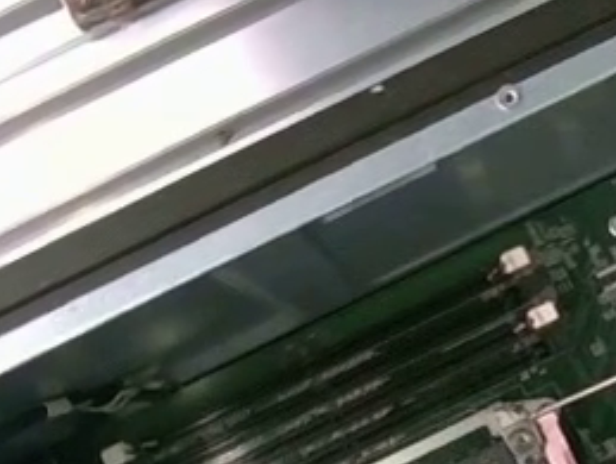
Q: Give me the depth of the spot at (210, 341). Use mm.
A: 315 mm
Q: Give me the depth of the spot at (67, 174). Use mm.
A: 384 mm
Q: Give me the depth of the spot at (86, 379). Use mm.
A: 293 mm
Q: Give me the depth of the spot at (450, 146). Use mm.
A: 183 mm
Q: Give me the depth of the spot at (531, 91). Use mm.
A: 182 mm
